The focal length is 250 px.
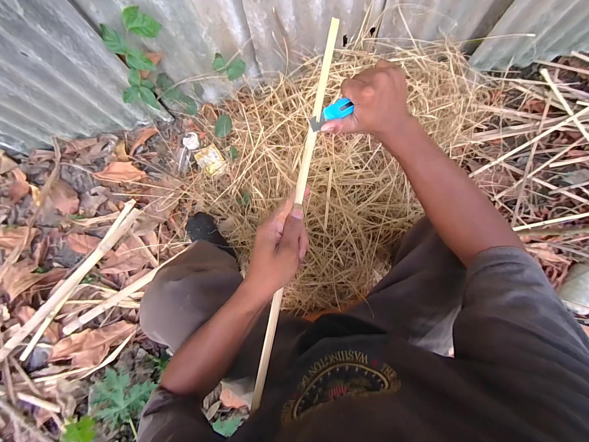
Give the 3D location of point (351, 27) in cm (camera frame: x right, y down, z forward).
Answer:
(16.0, -53.8, 70.7)

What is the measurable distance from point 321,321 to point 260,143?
549mm

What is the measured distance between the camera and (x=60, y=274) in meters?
0.891

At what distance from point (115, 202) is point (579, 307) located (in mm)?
1512

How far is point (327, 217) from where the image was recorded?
2.303 ft

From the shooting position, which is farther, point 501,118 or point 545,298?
point 501,118

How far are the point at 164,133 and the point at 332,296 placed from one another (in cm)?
79.6

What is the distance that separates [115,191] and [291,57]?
73.9cm

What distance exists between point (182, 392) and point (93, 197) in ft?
2.778

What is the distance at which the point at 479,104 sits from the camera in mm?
813

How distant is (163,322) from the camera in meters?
0.385

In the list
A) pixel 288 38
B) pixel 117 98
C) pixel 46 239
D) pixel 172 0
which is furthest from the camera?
pixel 46 239

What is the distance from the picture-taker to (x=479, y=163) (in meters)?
0.831

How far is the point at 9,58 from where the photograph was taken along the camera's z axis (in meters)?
0.624

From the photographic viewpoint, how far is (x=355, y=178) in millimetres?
708

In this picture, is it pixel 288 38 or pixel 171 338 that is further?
pixel 288 38

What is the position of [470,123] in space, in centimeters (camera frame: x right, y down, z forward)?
(52.6, -29.1, 76.1)

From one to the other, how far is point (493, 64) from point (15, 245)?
1.738m

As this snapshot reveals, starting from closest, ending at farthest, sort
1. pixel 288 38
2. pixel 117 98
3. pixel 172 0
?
1. pixel 172 0
2. pixel 288 38
3. pixel 117 98

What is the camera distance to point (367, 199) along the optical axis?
710 millimetres

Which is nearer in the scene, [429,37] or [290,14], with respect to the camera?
[290,14]

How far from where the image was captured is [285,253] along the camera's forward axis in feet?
0.970

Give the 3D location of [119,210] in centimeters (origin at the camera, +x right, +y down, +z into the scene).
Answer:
(-60.2, -3.5, 87.5)
